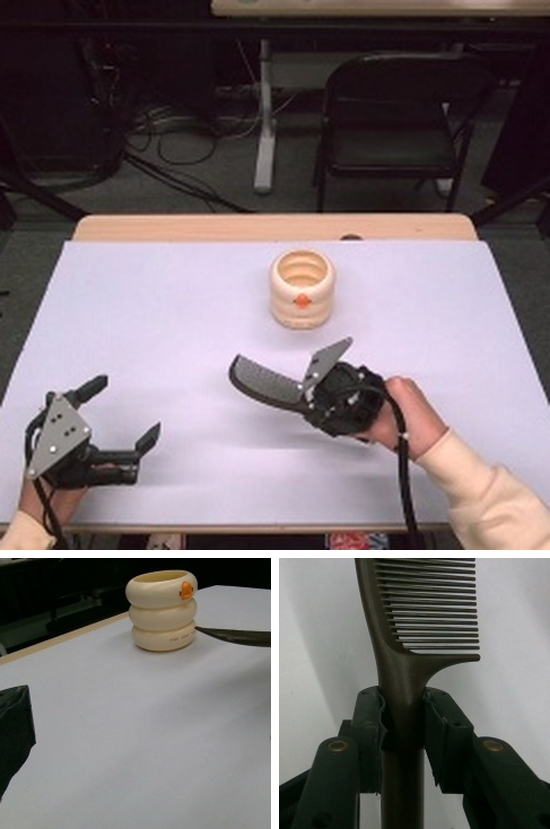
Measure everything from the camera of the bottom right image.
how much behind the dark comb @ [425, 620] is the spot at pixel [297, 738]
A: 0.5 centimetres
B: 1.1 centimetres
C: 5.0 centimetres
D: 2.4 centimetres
C
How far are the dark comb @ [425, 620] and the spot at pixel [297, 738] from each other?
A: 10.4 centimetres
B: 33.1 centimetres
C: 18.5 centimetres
A
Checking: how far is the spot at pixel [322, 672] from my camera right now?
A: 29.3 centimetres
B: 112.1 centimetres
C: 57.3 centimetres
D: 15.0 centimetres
D
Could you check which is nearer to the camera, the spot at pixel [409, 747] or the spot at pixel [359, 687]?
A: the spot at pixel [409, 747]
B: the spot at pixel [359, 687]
A
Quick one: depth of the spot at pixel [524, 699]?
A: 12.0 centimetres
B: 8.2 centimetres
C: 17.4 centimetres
C
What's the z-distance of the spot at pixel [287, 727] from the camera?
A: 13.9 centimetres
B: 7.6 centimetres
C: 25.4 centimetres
A
